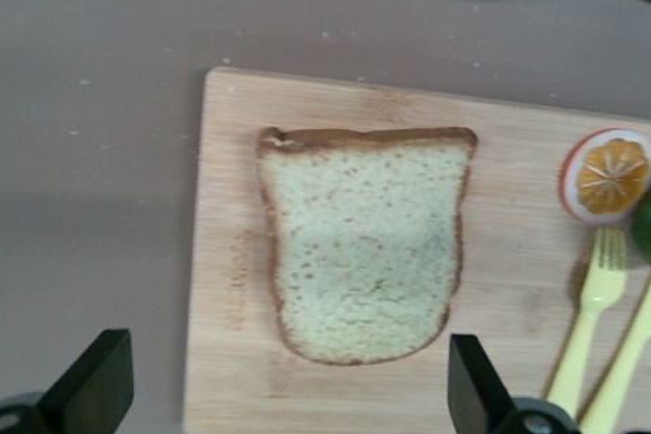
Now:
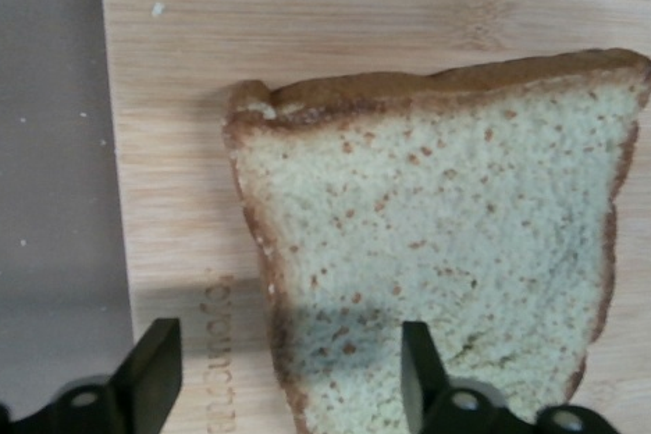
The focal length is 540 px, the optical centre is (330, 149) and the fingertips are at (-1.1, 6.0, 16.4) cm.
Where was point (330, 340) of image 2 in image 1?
[298, 269]
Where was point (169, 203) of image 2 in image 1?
[223, 186]
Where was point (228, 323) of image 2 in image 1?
[246, 259]
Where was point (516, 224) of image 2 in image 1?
[403, 215]
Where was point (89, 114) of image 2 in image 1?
[187, 136]
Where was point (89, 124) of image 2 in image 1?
[186, 141]
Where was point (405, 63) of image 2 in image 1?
[351, 125]
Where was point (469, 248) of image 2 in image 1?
[377, 225]
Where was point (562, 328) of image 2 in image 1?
[433, 283]
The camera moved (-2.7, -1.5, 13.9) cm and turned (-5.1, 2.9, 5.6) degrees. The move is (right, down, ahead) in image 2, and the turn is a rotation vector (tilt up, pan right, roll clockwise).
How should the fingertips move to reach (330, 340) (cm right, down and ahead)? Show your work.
In image 1: (298, 269)
Lens distortion: small
Corrected for the turn = (298, 269) rotated by (5.1, -2.9, -5.6) degrees = (281, 224)
Shift in y = 224 - 340 = -116 px
Pixels from centre = 224 - 149 = 75 px
Depth = (focal length · move down - pixels from centre · move ahead) / shift = (540 · (-1.5) - 75 · 13.9) / (-116) = (-810 - 1042.5) / (-116) = -1852.5 / (-116) = 16.0 cm
Right of the camera = (x - centre x) · depth / focal length = (330 - 330) · 16.0 / 540 = 0.0 cm
Down from the camera = (y - centre y) · depth / focal length = (340 - 149) · 16.0 / 540 = 5.7 cm
From the fingertips = (right, down, depth) - fingertips = (0.0, 5.7, 16.0) - (-1.1, 6.0, 16.4) = (1.1, -0.3, -0.4) cm
Between the fingers? yes
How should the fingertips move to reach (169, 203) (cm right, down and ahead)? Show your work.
In image 1: (223, 186)
Lens distortion: small
Corrected for the turn = (223, 186) rotated by (5.1, -2.9, -5.6) degrees = (196, 150)
Shift in y = 150 - 203 = -53 px
Pixels from centre = 150 - 149 = 1 px
Depth = (focal length · move down - pixels from centre · move ahead) / shift = (540 · (-1.5) - 1 · 13.9) / (-53) = (-810 - 13.9) / (-53) = -823.9 / (-53) = 15.5 cm
Right of the camera = (x - centre x) · depth / focal length = (169 - 330) · 15.5 / 540 = -4.6 cm
Down from the camera = (y - centre y) · depth / focal length = (203 - 149) · 15.5 / 540 = 1.6 cm
From the fingertips = (right, down, depth) - fingertips = (-4.6, 1.6, 15.5) - (-1.1, 6.0, 16.4) = (-3.5, -4.4, -0.9) cm
Between the fingers? no
